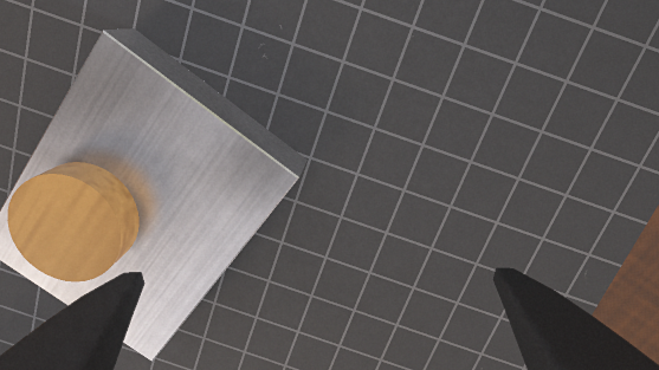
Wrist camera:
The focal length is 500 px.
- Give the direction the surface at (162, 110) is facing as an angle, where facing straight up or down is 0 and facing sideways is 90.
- roughly 0°
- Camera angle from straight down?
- roughly 19°
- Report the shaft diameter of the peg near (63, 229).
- roughly 34mm
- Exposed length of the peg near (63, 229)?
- roughly 12mm
